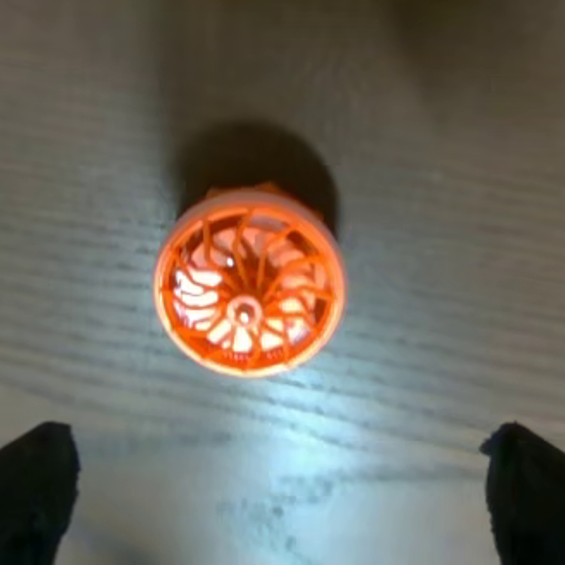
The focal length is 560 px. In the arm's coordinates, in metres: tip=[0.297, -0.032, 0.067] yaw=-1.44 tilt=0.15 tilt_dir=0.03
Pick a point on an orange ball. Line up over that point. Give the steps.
Orange ball: at (248, 281)
Spot straight below the gripper: (266, 325)
Gap right in the image ≈ -0.005 m
Gap up in the image ≈ 0.012 m
Image right, in the arm's axes = (cos(yaw), sin(yaw)) = (cos(-1.44), sin(-1.44)) = (0.130, -0.991)
Image up, in the arm's axes = (-sin(yaw), cos(yaw)) = (0.991, 0.130)
Move = gap right · image right + gap up · image up = -0.005 · (0.130, -0.991) + 0.012 · (0.991, 0.130) = (0.011, 0.007) m
Target = tip + move = (0.297, -0.032) + (0.011, 0.007) = (0.308, -0.025) m
Length of the move = √(0.011² + 0.007²) = 0.013 m
Already lined up (within 0.02 m)? 0.013 < 0.02, so yes
